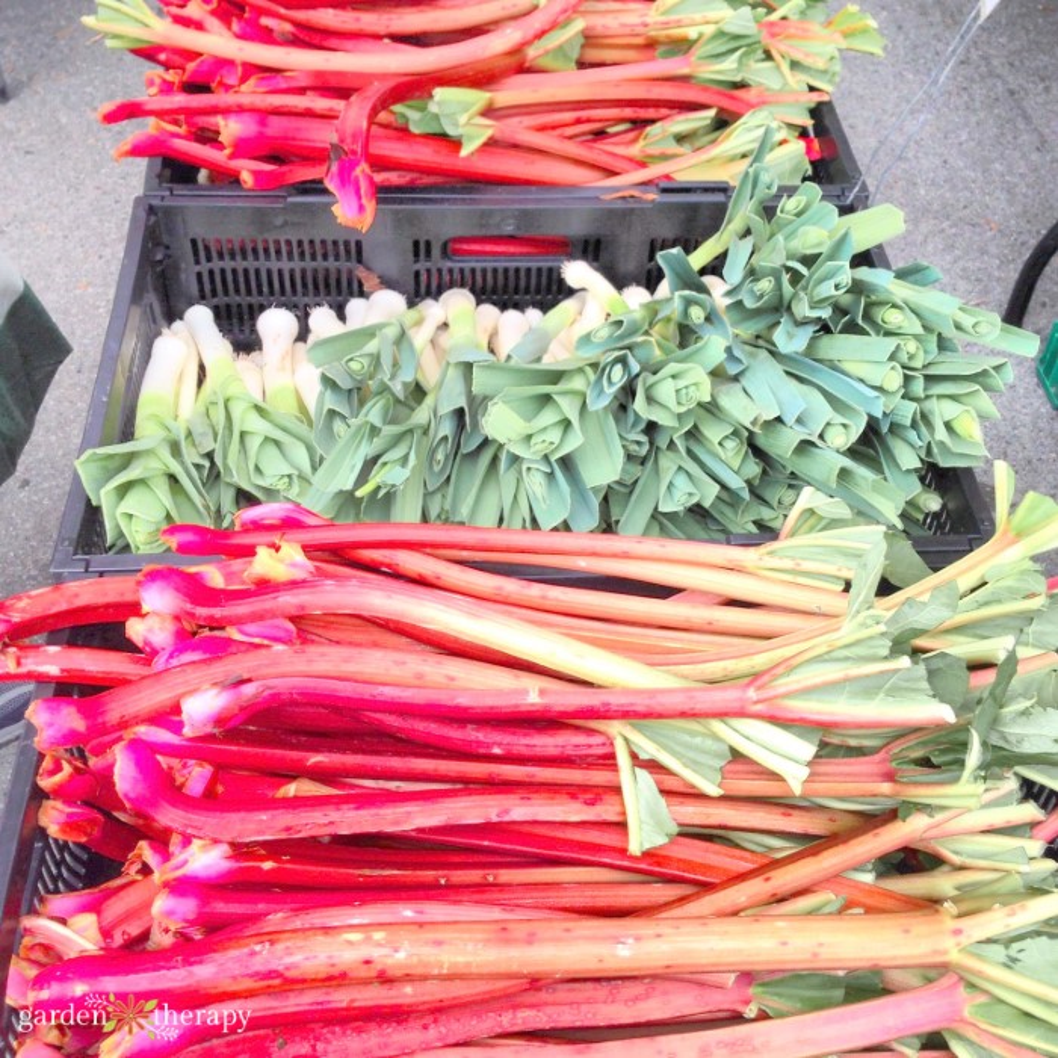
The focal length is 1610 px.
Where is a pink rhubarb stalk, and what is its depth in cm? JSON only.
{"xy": [417, 806], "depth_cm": 89.0}
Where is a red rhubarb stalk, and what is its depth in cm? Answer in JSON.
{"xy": [540, 703], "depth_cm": 90.3}
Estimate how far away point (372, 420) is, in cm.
107.7
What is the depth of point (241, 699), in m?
0.883
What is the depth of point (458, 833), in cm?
90.6
